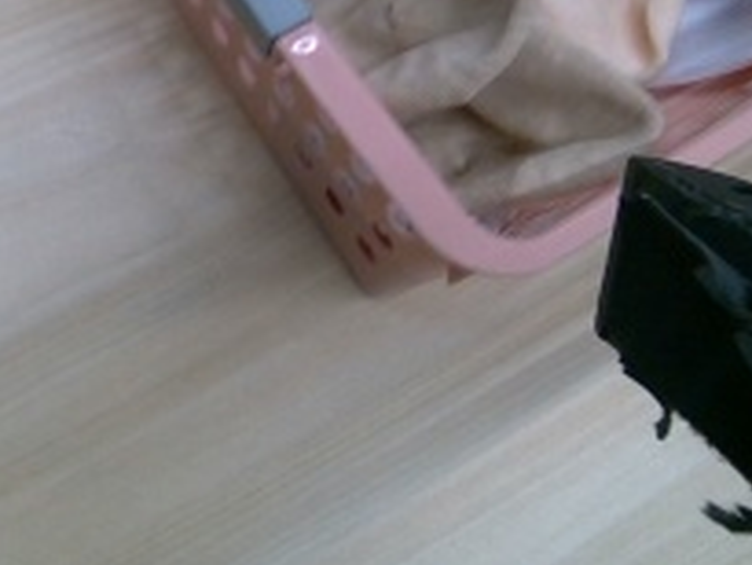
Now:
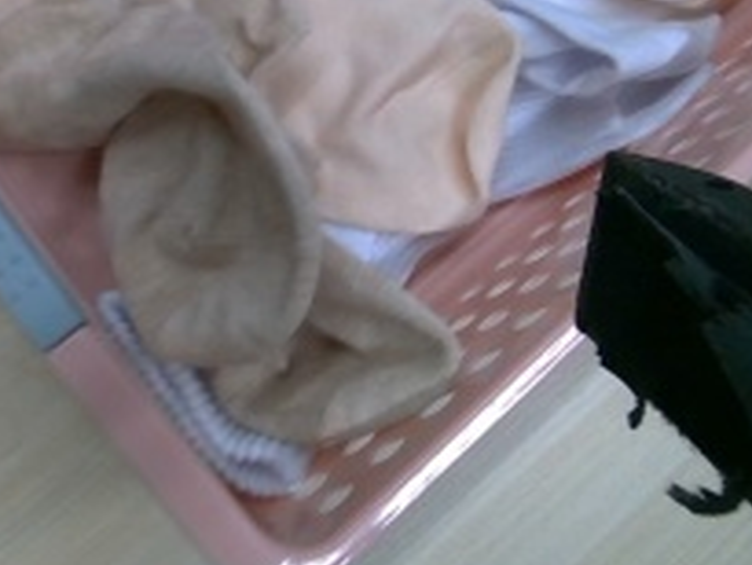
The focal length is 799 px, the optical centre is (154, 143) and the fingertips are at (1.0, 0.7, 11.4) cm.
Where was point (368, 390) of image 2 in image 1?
[562, 157]
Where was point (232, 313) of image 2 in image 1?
[440, 57]
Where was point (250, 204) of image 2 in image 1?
out of view
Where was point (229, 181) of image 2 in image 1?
out of view
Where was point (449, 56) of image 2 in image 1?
out of view
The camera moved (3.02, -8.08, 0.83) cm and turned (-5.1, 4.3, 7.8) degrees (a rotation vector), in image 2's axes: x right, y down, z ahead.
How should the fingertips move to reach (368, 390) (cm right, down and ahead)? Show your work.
In image 1: (562, 157)
Lens distortion: small
Without the rotation = (562, 157) rotated by (5.1, -4.3, -7.8) degrees = (485, 37)
Shift in y = 37 − 390 = -353 px
Pixels from centre = 37 − 143 = -106 px
Depth = (focal length × move down − pixels from centre × move ahead) / shift = (799 × (-8.08) − (-106) × 0.83) / (-353) = (-6455.92 − (-87.98)) / (-353) = -6367.94 / (-353) = 18.0 cm
Right of the camera = (x − centre x) × depth / focal length = (368 − 154) × 18.0 / 799 = 4.8 cm
Down from the camera = (y − centre y) × depth / focal length = (390 − 143) × 18.0 / 799 = 5.6 cm
From the fingertips = (right, down, depth) − fingertips = (4.8, 5.6, 18.0) − (1.0, 0.7, 11.4) = (3.8, 4.9, 6.6) cm
Is that point where the fingertips would close? no
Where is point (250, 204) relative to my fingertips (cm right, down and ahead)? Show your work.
In image 1: out of view, so can't triangulate
Estimated depth ≈ 18.6 cm
Right of the camera = (x − centre x) × depth / focal length = (250 − 154) × 18.6 / 799 = 2.2 cm
Down from the camera = (y − centre y) × depth / focal length = (204 − 143) × 18.6 / 799 = 1.4 cm
From the fingertips = (right, down, depth) − fingertips = (2.2, 1.4, 18.6) − (1.0, 0.7, 11.4) = (1.2, 0.7, 7.2) cm
Is that point where the fingertips would close? no
